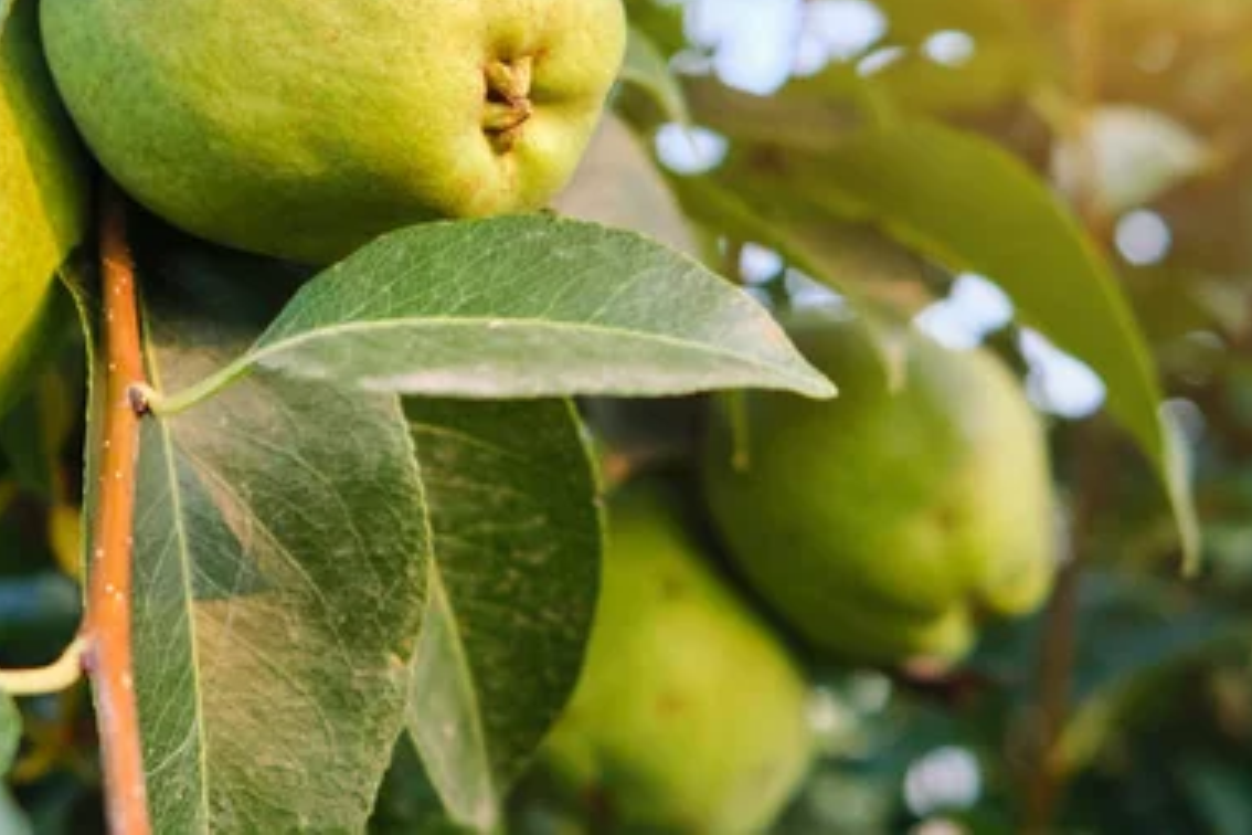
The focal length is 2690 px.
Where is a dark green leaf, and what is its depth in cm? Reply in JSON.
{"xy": [521, 316], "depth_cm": 35.8}
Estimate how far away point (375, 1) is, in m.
0.381
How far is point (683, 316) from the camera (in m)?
0.353
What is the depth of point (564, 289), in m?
0.361
